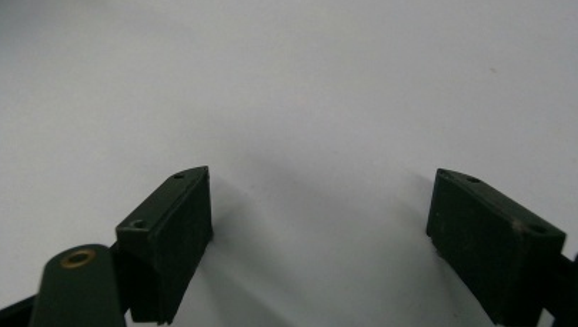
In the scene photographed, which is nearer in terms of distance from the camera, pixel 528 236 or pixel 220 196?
pixel 528 236

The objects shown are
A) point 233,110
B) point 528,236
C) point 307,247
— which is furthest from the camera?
point 233,110

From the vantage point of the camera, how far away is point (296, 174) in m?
0.113

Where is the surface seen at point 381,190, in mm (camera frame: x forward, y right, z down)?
(110, 33, 10)

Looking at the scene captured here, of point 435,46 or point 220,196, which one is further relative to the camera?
point 435,46

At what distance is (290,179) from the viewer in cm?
11.3

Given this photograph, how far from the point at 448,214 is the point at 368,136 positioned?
49mm

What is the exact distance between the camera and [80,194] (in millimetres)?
111

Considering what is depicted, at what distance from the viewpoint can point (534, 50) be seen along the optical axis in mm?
142

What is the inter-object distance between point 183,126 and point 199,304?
0.068m

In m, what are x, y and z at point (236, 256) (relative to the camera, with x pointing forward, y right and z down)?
(0.100, -0.017, 0.030)

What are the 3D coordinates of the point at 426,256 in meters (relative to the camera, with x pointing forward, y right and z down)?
(0.099, 0.044, 0.030)

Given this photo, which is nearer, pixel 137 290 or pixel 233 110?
pixel 137 290

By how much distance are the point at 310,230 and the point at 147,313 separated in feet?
0.178

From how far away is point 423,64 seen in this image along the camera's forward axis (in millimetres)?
139

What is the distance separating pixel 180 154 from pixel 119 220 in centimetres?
3.1

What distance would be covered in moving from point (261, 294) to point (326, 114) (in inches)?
2.83

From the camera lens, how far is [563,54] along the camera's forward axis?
0.141 meters

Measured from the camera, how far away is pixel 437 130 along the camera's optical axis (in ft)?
0.400

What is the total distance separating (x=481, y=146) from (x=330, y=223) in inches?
2.64

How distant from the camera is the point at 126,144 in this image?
12.1cm

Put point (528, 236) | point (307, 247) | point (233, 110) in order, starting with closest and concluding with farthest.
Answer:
point (528, 236) < point (307, 247) < point (233, 110)

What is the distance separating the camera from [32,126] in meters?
0.126
